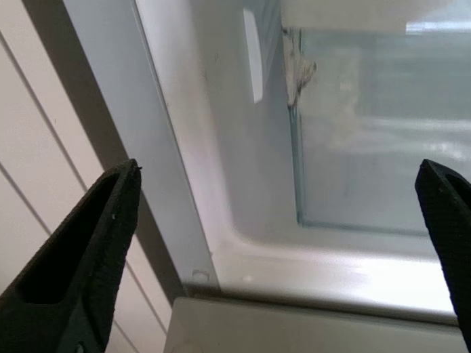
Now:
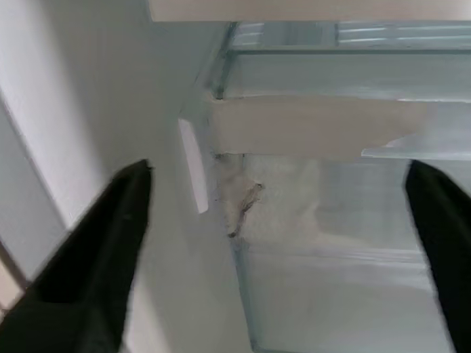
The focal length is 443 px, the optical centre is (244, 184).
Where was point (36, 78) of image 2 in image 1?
out of view
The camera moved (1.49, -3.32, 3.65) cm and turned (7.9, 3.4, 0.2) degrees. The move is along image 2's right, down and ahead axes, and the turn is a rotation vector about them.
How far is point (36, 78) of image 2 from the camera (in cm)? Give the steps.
Same point in image 1: out of view, so can't triangulate
Estimated depth ≈ 11.8 cm
